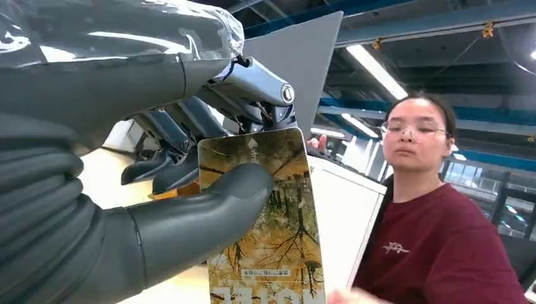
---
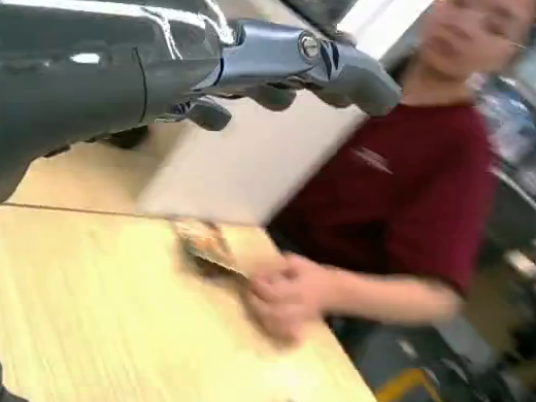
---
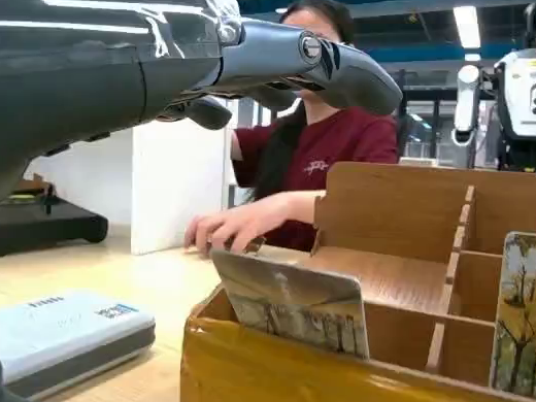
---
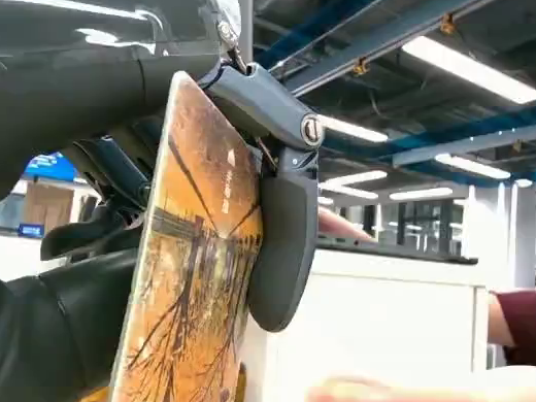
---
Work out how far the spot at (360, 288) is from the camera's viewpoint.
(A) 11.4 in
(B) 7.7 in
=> (A) 11.4 in
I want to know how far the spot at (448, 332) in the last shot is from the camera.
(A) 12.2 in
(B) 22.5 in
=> (A) 12.2 in
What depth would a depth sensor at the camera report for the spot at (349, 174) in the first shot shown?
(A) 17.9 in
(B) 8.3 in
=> (A) 17.9 in
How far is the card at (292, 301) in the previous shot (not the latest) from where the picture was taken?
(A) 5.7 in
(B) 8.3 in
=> (A) 5.7 in
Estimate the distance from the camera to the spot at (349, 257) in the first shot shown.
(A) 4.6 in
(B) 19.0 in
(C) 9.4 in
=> (B) 19.0 in
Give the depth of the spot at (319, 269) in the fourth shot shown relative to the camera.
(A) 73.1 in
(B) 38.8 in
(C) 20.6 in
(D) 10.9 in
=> (D) 10.9 in
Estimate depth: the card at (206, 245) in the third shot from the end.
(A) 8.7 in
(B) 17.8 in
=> (B) 17.8 in
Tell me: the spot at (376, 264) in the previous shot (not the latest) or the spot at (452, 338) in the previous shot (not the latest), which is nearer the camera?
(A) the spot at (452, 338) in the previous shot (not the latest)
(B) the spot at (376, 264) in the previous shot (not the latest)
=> (A) the spot at (452, 338) in the previous shot (not the latest)
